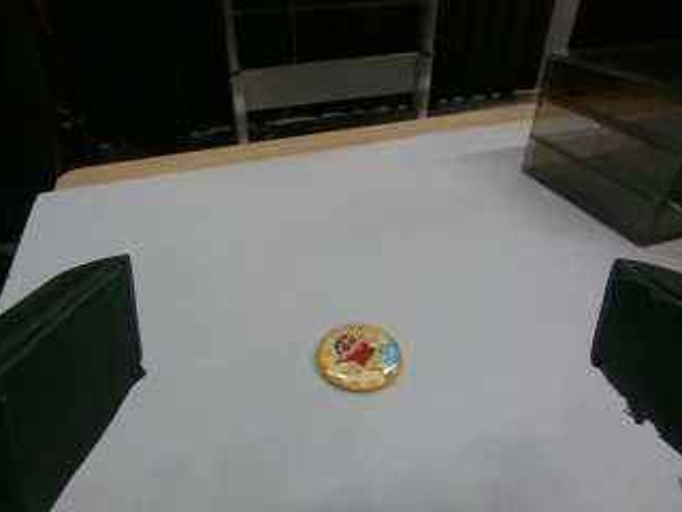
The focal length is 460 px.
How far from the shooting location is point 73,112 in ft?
5.454

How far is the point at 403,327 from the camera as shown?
26.4cm

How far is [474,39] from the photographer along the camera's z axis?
2353 millimetres

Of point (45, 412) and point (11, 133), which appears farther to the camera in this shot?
point (11, 133)

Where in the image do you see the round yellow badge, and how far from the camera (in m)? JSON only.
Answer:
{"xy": [359, 357], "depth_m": 0.239}

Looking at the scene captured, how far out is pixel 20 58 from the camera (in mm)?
1207

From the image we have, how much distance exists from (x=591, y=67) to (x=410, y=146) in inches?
7.16

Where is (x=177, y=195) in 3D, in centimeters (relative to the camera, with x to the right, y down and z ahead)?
(-14.3, -5.3, 40.0)

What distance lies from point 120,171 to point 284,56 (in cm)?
180.2

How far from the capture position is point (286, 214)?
0.370 meters

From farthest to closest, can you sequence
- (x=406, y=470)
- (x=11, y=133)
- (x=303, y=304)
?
(x=11, y=133)
(x=303, y=304)
(x=406, y=470)

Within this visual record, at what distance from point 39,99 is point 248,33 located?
99.3 cm

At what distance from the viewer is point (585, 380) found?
23.4 cm

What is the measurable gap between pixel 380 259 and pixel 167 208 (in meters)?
0.188

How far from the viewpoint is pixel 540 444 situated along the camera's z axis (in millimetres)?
205

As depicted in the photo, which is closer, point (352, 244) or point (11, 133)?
point (352, 244)

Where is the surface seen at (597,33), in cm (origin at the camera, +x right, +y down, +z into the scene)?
(67.8, -58.9, 124.4)

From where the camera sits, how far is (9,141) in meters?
1.298
